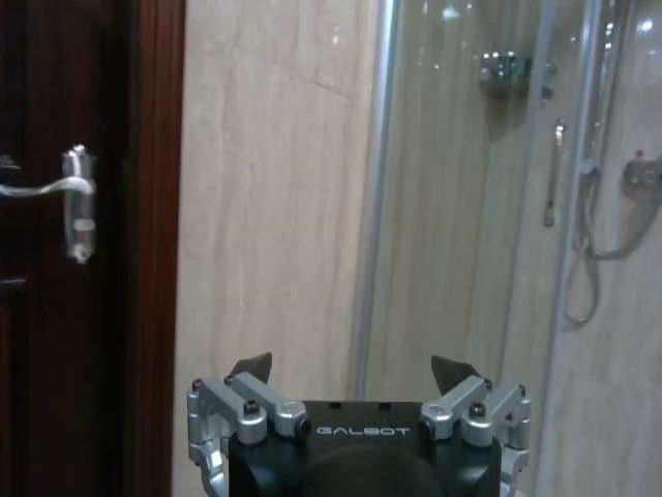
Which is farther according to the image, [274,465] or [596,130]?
[596,130]

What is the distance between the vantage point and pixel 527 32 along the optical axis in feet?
2.251

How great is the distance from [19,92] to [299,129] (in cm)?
47.4

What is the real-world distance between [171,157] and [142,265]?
0.146m

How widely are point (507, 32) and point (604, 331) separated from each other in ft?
3.225

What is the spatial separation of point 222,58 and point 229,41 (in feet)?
0.090

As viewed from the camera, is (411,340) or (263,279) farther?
(411,340)

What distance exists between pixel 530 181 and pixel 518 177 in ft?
0.074

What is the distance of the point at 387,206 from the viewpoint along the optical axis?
907mm

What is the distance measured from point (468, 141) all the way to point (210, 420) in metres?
0.758

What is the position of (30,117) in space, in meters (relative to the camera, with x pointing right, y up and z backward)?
(-0.480, 0.159, -0.537)

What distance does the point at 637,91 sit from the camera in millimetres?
1187

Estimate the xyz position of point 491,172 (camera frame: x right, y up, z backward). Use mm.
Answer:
(344, 129, -735)

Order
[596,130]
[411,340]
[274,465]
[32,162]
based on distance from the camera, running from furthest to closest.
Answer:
[596,130] → [411,340] → [32,162] → [274,465]

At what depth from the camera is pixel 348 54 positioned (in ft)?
2.755

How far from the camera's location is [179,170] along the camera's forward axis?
589mm

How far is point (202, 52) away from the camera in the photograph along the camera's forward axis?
0.607 m

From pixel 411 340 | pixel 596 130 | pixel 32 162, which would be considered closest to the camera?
pixel 32 162

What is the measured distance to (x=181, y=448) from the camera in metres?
0.666

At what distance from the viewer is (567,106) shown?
2.141ft

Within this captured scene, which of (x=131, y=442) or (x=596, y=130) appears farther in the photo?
(x=596, y=130)

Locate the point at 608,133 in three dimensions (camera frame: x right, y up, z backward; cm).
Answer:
(101.1, 32.6, -123.9)

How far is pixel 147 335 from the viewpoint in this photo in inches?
23.13
